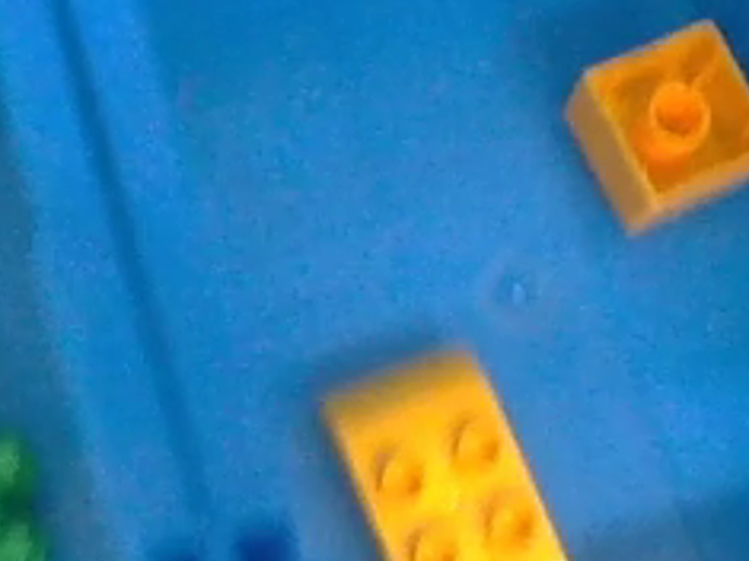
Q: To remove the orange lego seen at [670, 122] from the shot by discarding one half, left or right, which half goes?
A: right
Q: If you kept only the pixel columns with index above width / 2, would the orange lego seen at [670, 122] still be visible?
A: yes
